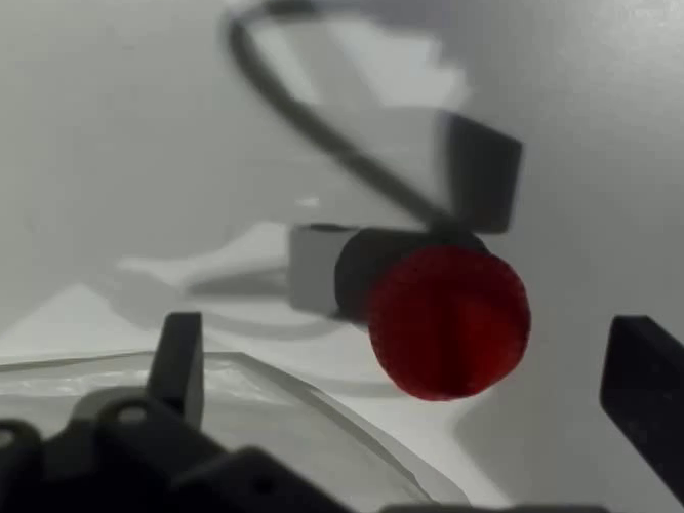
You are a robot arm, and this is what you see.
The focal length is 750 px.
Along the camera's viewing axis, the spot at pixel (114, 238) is 23.6 centimetres out.
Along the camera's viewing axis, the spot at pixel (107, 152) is 22.4 centimetres out.
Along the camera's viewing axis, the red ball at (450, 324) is 20.7 centimetres out.
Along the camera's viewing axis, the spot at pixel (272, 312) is 24.7 centimetres out.
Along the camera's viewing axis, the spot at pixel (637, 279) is 23.9 centimetres out.
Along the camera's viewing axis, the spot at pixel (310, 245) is 23.6 centimetres out.
